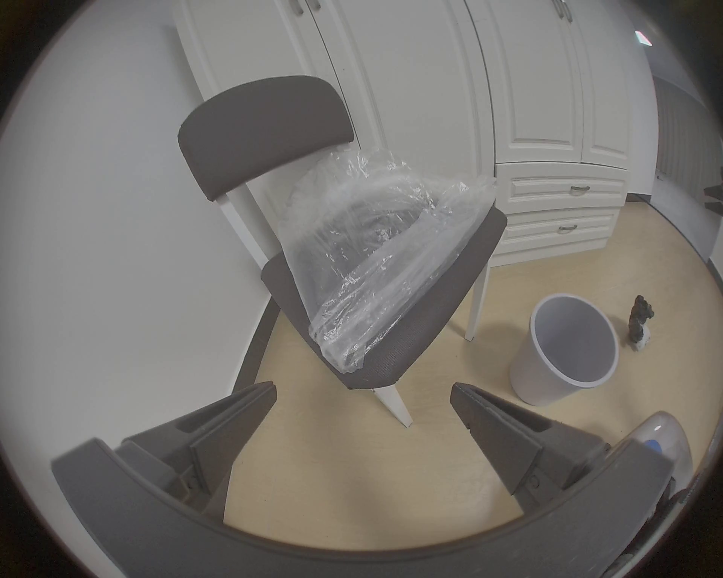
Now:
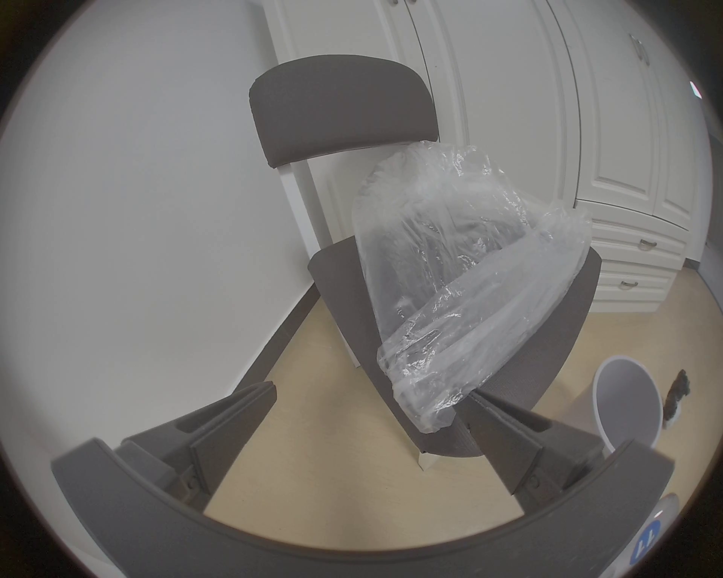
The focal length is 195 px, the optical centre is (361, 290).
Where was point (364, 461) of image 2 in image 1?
[356, 432]
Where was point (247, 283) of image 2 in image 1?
[214, 303]
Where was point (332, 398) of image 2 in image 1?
[315, 386]
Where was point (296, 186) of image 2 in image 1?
[235, 212]
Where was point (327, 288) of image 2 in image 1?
[278, 293]
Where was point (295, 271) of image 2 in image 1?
[253, 283]
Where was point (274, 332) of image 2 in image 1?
[250, 342]
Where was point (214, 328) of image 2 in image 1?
[195, 352]
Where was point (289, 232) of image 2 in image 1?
[240, 247]
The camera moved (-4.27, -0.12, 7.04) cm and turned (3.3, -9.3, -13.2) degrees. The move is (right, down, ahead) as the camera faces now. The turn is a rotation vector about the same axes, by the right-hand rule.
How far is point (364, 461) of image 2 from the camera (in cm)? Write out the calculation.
In image 1: (356, 432)
Lens distortion: too large to triangulate
Depth ≈ 39.6 cm
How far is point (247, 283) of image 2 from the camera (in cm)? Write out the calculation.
In image 1: (214, 303)
Lens distortion: too large to triangulate
Depth ≈ 61.2 cm
